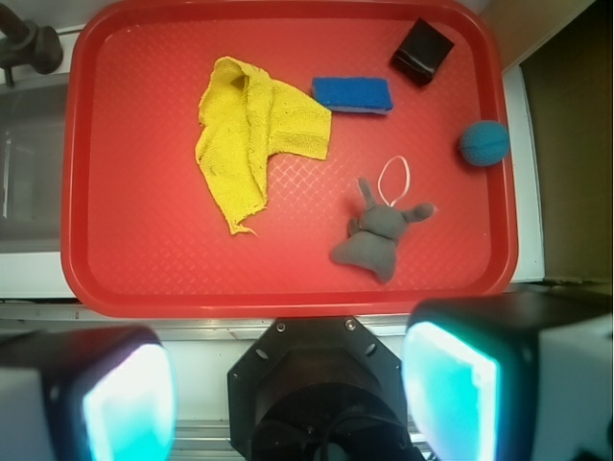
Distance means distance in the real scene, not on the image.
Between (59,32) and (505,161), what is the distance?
1.513 feet

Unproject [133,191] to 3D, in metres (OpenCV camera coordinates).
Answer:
(-0.146, -0.040, 0.289)

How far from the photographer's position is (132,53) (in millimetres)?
297

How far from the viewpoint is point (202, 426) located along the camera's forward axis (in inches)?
11.08

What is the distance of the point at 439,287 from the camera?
0.287 m

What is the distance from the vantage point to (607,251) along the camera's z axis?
0.762ft

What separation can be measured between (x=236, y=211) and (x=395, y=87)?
192 millimetres

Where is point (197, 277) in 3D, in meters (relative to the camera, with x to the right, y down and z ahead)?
(-0.085, 0.038, 0.285)

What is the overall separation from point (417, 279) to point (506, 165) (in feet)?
0.426

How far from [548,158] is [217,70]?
322mm

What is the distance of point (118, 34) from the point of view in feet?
0.975

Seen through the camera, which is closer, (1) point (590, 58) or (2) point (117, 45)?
(1) point (590, 58)

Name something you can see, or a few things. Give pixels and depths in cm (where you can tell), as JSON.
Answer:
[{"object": "yellow cloth", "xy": [251, 139], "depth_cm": 26.9}, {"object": "white ring", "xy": [395, 181]}, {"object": "red tray", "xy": [87, 192], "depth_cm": 28.7}, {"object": "blue ball", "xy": [484, 143], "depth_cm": 26.5}, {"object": "black box", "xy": [422, 53], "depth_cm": 27.9}, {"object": "grey stuffed rabbit", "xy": [376, 235], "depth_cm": 25.5}]

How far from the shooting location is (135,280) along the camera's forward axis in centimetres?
28.4

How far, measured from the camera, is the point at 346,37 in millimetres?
301

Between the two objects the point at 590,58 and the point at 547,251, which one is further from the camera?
the point at 547,251

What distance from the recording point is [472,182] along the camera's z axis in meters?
0.293
